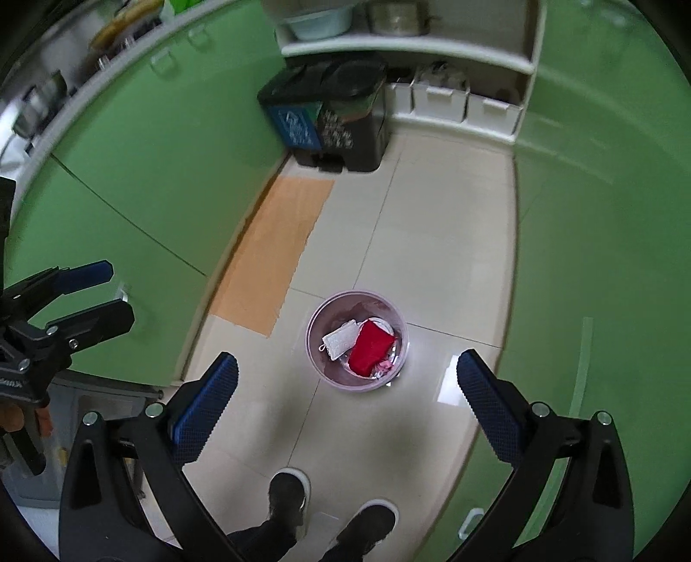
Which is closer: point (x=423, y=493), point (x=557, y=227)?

point (x=557, y=227)

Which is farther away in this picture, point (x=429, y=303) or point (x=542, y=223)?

point (x=429, y=303)

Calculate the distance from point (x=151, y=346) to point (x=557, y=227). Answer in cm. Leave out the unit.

107.9

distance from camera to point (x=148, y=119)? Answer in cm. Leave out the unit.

42.0

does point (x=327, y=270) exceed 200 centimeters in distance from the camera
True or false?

false

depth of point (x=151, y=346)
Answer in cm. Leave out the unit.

62.4

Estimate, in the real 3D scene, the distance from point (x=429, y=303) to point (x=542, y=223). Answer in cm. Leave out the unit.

38.0

